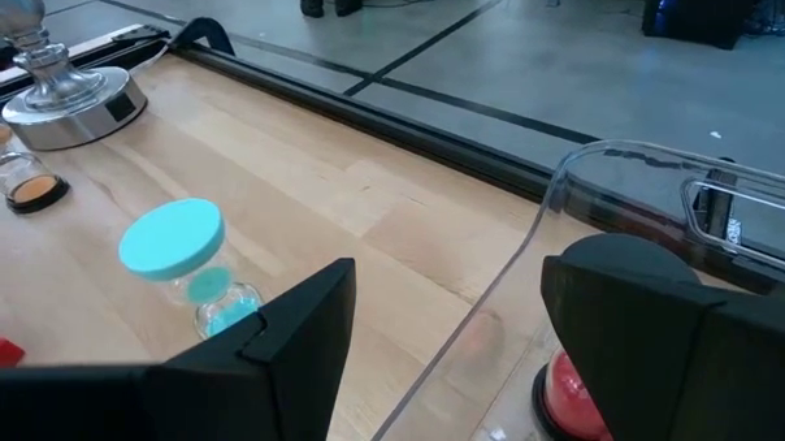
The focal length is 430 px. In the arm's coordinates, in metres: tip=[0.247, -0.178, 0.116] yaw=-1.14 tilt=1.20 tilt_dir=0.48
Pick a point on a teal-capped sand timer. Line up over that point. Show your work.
Teal-capped sand timer: at (172, 241)
Spot straight below the gripper: below the image
Offset right in the image ≈ -0.121 m
Offset up in the image ≈ 0.058 m
Image right, in the arm's axes = (cos(yaw), sin(yaw)) = (cos(-1.14), sin(-1.14)) = (0.418, -0.909)
Image up, in the arm's axes = (-sin(yaw), cos(yaw)) = (0.909, 0.418)
Move = offset right × image right + offset up × image up = -0.121 × (0.418, -0.909) + 0.058 × (0.909, 0.418) = (0.002, 0.134) m
Target = tip + move = (0.247, -0.178) + (0.002, 0.134) = (0.249, -0.044) m
Length of the move = √(0.002² + 0.134²) = 0.134 m
Already lined up (within 0.02 m)? 0.134 ≥ 0.02, so no
